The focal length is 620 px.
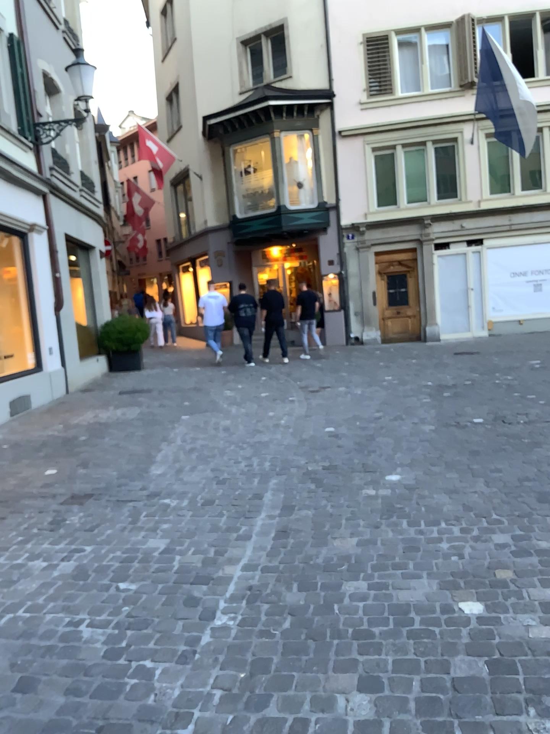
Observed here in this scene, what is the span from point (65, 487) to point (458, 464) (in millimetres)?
2777

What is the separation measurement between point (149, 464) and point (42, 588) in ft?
6.80

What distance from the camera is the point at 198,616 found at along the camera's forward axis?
255 centimetres

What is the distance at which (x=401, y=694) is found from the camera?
6.33 ft

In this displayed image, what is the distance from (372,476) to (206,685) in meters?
2.31

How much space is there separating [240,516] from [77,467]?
1907 millimetres

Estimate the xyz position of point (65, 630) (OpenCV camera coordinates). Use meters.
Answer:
(-0.85, 1.11, 2.52)

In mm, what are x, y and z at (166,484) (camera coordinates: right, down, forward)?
(-769, 897, 4406)

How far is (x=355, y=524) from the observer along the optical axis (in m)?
3.36

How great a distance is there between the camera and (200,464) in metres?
4.91

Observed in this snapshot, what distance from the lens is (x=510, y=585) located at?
2.52 m

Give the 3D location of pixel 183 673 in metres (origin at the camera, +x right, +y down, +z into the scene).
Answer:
(-0.32, 1.11, 2.17)

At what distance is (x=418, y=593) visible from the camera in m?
2.53

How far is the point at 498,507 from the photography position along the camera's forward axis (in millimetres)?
3348

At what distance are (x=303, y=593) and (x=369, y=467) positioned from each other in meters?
1.87

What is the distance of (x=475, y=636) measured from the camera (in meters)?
2.19

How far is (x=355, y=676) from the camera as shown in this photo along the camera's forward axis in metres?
2.04
